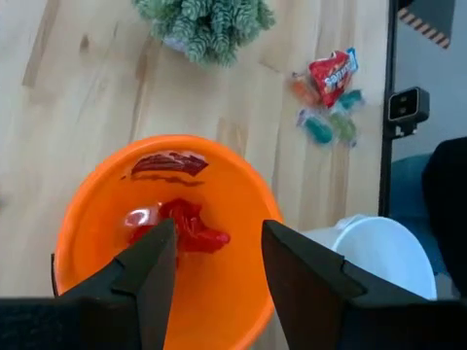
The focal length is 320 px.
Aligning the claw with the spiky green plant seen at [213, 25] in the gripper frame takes 0.9 cm right and 8.9 cm up.
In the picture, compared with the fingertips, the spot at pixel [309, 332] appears lower.
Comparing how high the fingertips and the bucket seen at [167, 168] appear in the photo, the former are lower.
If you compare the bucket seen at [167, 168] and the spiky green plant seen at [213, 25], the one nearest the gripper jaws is the bucket.
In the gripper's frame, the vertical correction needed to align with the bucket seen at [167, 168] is 2.9 cm down.
